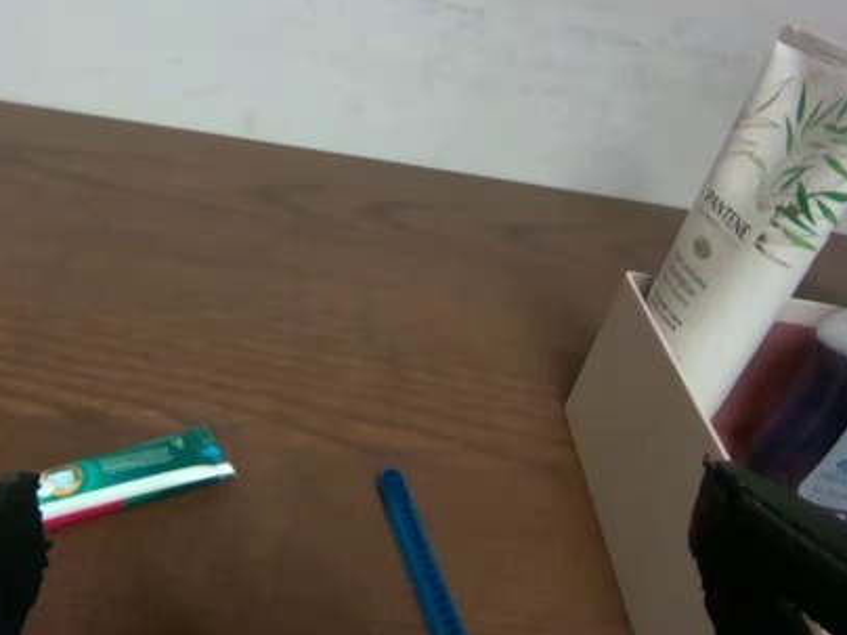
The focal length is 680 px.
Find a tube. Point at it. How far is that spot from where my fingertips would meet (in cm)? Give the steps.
Where the fingertips would meet: pixel (350, 503), depth ≈ 9.5 cm
Tube: pixel (827, 110), depth ≈ 23.5 cm
Forward = object depth - fingertip depth = 23.5 - 9.5 = 14.0 cm
Right of the fingertips ≈ 16.5 cm
Down from the fingertips ≈ -8.7 cm
Distance = √(forward² + right² + down²) = √(14.0² + 16.5² + (-8.7)²) = 23.3 cm
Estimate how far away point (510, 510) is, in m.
0.308
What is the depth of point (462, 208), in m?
0.563
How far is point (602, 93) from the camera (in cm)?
58.4
